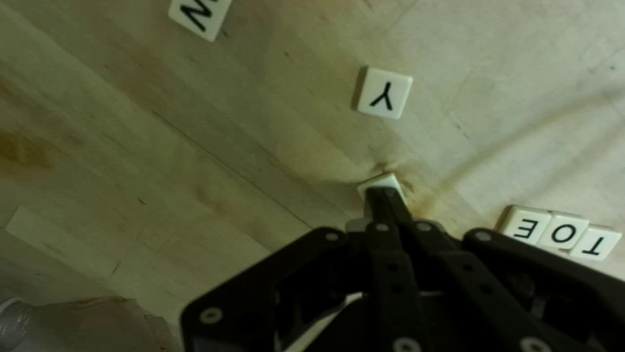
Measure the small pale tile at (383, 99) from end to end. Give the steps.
Real span ≈ 1.8 cm
Opposite edges: (379, 116), (390, 71)
Span in pixels = √((390 - 379)² + (116 - 71)²) = 46 px
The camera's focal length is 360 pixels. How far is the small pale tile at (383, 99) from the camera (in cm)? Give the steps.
Depth = focal length · real span / span in pixels = 360 · 1.8 / 46 = 14.1 cm
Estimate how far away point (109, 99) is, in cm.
16.0
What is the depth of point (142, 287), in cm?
21.8
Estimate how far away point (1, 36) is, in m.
0.15
